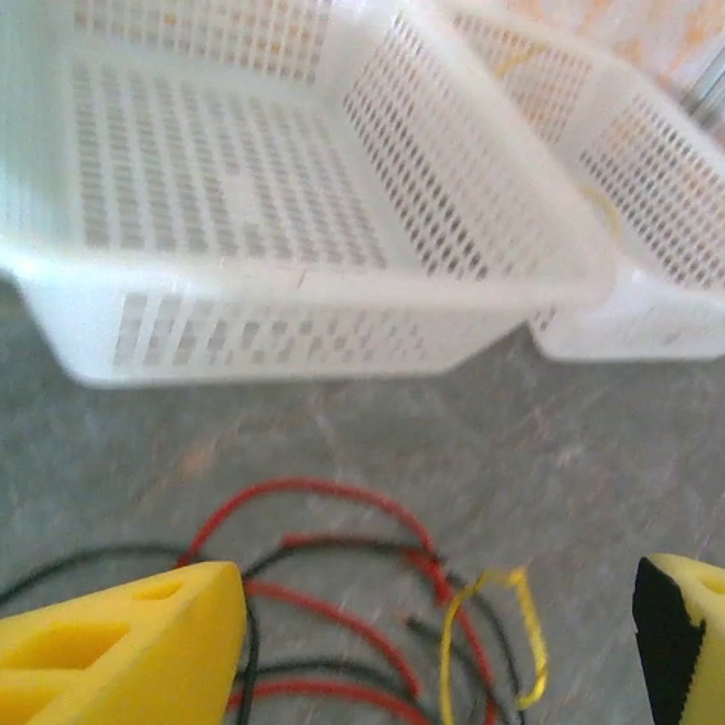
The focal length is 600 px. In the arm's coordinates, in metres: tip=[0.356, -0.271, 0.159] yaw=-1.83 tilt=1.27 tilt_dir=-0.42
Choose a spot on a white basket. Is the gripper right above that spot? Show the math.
White basket: pixel (218, 189)
Spot straight below the gripper: below the image
Offset right in the image: about -0.079 m
Offset up in the image: about 0.281 m
Image right, in the arm's axes = (cos(yaw), sin(yaw)) = (cos(-1.83), sin(-1.83)) = (-0.256, -0.967)
Image up, in the arm's axes = (-sin(yaw), cos(yaw)) = (0.967, -0.256)
Move = offset right * image right + offset up * image up = -0.079 * (-0.256, -0.967) + 0.281 * (0.967, -0.256) = (0.292, 0.004) m
New position = tip + move = (0.356, -0.271) + (0.292, 0.004) = (0.648, -0.267) m
Distance to move = sqrt(0.292^2 + 0.004^2) = 0.292 m
Lined up (within 0.02 m)? 0.292 >= 0.02, so no
